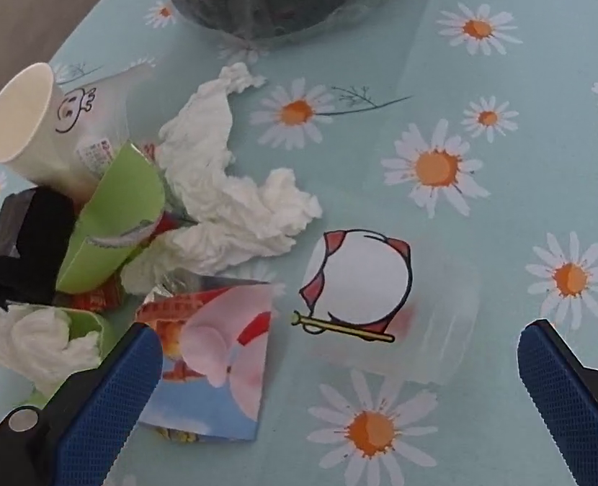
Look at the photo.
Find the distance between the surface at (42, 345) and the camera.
8.4 inches
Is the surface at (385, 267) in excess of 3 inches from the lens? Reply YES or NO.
YES
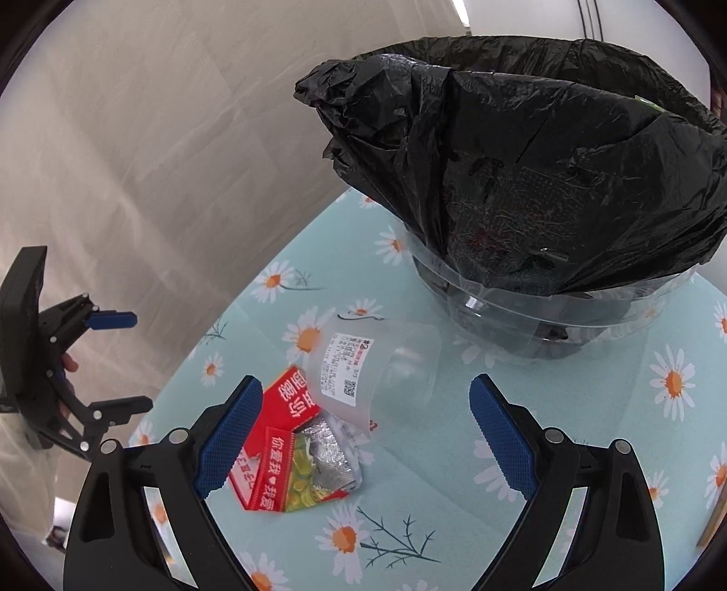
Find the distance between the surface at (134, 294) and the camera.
15.2 inches
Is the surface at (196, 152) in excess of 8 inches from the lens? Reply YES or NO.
YES
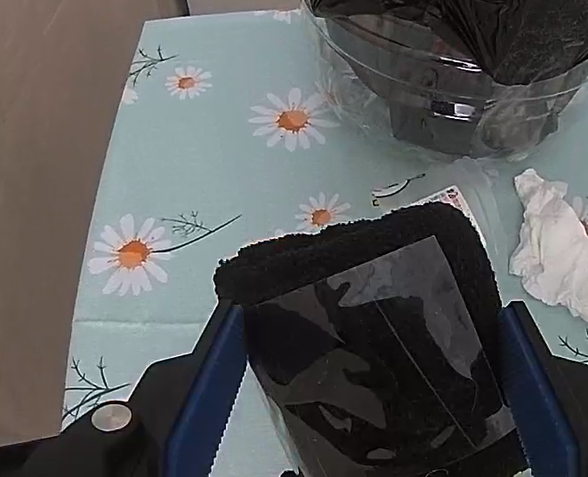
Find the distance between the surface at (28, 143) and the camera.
25.7 inches
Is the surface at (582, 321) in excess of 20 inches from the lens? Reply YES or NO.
NO
